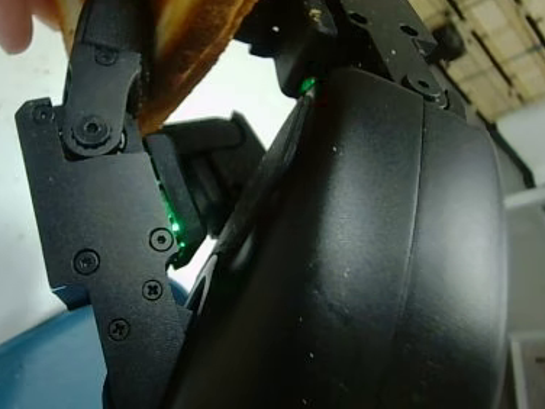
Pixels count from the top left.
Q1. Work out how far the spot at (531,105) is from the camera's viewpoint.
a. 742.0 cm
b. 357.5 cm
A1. b

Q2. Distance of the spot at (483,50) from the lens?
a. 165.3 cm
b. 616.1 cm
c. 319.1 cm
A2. c

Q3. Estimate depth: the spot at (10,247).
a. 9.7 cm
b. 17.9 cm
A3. b

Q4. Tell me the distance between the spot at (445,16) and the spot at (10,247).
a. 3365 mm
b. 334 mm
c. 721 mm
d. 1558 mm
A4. a

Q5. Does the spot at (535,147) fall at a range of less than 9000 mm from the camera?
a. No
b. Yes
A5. b

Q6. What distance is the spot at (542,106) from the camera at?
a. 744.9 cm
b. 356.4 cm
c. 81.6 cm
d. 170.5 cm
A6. b

